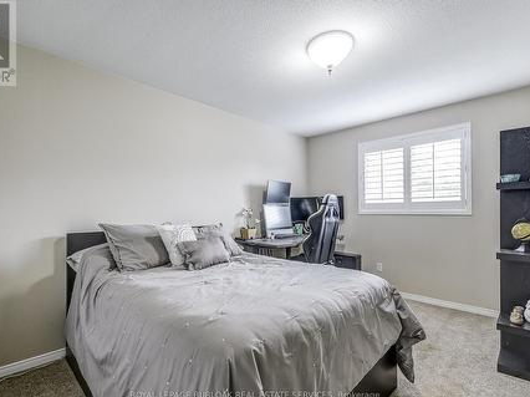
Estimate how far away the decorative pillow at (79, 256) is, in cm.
231.1
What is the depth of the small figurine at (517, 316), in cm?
216.0
